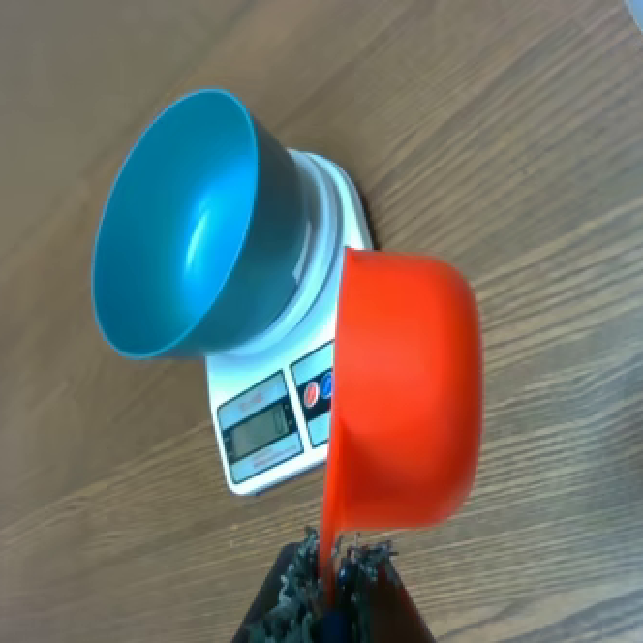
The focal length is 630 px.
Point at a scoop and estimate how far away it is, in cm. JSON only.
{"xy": [407, 417], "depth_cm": 9.5}
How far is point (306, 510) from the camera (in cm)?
39.0
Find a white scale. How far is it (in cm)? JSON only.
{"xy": [270, 378], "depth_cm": 40.6}
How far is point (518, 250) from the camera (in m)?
0.334
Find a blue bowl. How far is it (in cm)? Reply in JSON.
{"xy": [202, 231], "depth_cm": 45.3}
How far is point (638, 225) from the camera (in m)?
0.296
